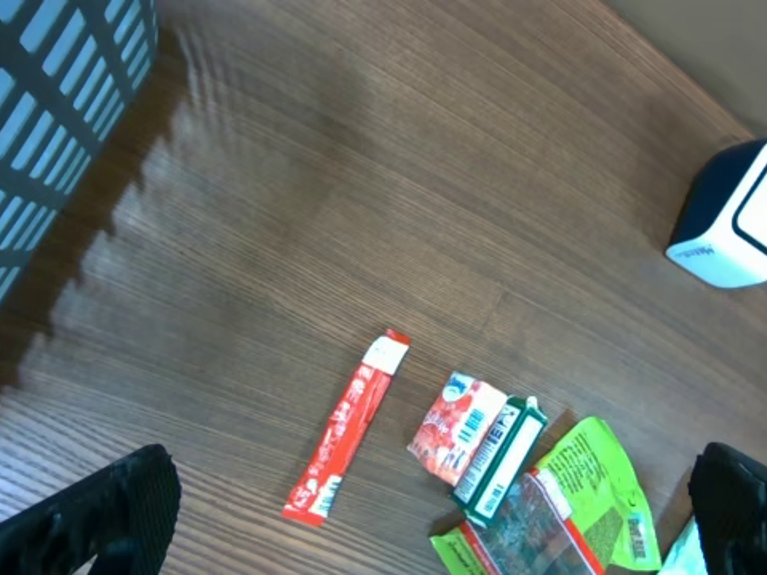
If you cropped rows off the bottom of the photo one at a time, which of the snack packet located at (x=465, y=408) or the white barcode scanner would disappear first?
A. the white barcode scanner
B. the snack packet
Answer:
B.
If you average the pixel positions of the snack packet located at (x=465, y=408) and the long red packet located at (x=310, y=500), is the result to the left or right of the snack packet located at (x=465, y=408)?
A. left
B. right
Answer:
A.
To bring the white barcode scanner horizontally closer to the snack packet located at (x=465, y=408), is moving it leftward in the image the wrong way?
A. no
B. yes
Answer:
A.
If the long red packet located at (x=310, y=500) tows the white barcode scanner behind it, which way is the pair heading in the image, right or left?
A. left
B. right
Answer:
A.
